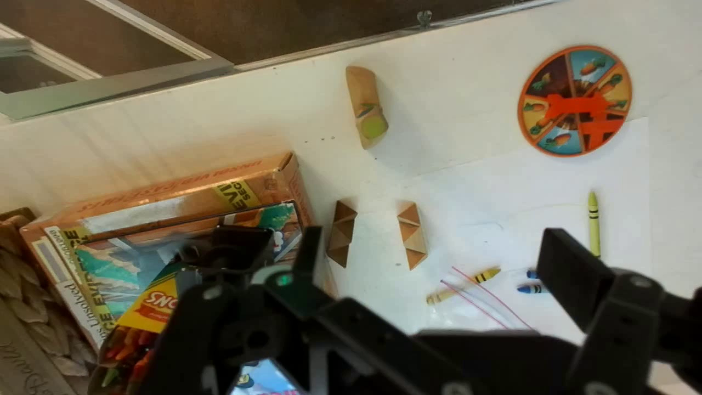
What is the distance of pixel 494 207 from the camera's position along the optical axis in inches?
15.50

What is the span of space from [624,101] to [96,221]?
0.472m

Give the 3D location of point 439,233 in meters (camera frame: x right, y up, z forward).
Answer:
(0.086, -0.035, 0.407)

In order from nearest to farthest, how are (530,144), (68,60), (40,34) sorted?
(530,144) → (68,60) → (40,34)

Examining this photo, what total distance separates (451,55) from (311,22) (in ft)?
3.630

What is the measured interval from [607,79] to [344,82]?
0.736 feet

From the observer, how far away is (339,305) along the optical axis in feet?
0.314

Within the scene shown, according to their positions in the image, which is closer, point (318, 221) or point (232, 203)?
point (232, 203)

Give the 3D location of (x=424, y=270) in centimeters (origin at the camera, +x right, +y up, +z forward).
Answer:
(7.4, -7.5, 42.4)

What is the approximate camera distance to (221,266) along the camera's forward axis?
29.0 centimetres

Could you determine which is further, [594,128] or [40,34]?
[40,34]

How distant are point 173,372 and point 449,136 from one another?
12.81 inches

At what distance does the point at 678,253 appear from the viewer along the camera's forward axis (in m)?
0.408

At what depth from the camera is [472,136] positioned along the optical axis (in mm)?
367

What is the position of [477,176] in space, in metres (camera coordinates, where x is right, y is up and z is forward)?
(0.117, 0.021, 0.382)

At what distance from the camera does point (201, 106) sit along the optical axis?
364mm

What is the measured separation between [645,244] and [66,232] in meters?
0.553

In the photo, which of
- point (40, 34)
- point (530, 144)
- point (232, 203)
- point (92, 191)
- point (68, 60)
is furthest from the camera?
point (40, 34)

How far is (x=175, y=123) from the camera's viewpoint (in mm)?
371

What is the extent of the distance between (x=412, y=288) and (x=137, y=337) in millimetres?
264

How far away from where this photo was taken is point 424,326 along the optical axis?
1.487ft

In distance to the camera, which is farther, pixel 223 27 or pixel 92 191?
pixel 223 27

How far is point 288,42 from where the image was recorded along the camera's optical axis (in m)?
1.346
